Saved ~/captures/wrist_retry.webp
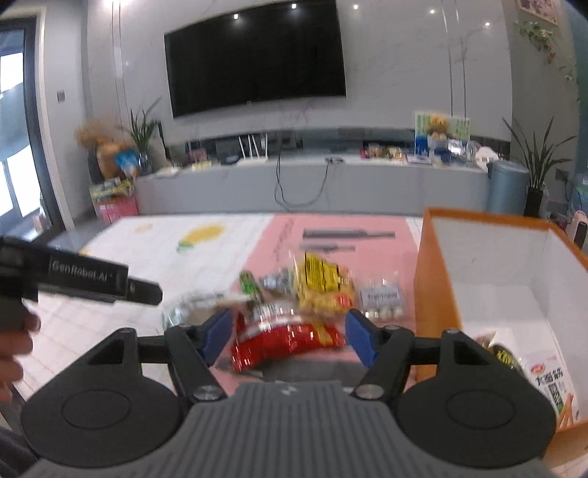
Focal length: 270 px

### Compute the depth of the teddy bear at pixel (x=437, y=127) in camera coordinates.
1.37 metres

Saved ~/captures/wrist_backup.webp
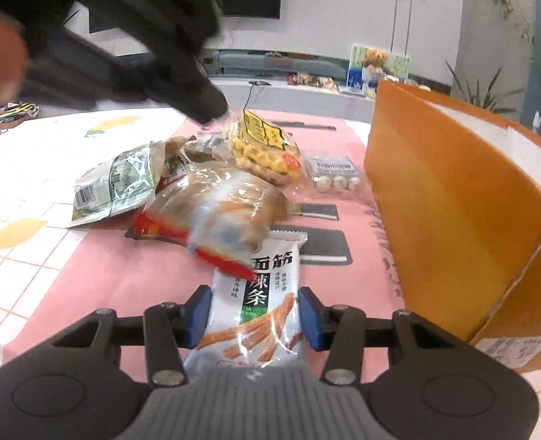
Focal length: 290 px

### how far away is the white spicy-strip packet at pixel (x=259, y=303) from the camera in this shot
0.14 metres

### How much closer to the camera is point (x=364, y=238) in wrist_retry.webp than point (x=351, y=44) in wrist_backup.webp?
0.95 metres

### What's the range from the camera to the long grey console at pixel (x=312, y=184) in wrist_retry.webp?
1.52 metres

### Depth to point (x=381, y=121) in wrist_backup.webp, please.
0.28 metres

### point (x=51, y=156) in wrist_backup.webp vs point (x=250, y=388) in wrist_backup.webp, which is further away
Point (x=51, y=156) in wrist_backup.webp

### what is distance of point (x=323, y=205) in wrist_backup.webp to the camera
0.26 metres

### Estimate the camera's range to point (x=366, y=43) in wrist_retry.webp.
1.25 metres

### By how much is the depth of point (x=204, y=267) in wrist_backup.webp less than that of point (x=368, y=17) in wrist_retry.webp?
0.97 metres

